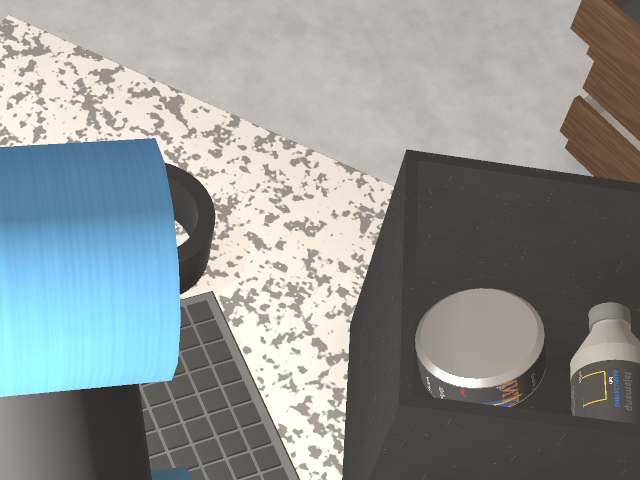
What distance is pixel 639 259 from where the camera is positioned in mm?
1125

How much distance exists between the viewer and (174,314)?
23.27 inches

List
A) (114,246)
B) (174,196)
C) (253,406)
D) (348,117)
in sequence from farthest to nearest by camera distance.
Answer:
(348,117) → (174,196) → (253,406) → (114,246)

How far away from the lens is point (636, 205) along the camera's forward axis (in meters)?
1.07

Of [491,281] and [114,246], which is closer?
[114,246]

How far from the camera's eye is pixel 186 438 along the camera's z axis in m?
1.13

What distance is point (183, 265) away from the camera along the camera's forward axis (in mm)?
1184

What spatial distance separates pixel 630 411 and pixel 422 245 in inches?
7.48

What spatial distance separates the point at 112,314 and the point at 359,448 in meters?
0.52

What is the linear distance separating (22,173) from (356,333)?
2.024 ft

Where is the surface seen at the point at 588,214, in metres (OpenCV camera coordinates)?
(0.188, -0.018, 1.085)

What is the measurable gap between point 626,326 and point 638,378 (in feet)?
0.18

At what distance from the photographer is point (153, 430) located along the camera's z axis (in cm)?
113.0

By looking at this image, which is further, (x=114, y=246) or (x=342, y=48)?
(x=342, y=48)

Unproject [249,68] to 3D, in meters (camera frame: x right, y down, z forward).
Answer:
(-0.115, -0.280, 2.538)

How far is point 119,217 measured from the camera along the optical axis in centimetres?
58.4

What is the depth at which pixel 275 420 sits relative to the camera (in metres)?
1.17

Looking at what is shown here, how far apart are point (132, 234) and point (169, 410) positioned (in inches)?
22.42

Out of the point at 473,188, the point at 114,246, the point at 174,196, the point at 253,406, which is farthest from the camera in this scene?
the point at 174,196

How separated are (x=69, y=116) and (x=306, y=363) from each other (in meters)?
0.30

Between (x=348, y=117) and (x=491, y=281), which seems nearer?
(x=491, y=281)

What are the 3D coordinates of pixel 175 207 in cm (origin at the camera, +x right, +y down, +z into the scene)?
(-11.6, -2.6, 124.7)

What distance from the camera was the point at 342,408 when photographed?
118.2 cm
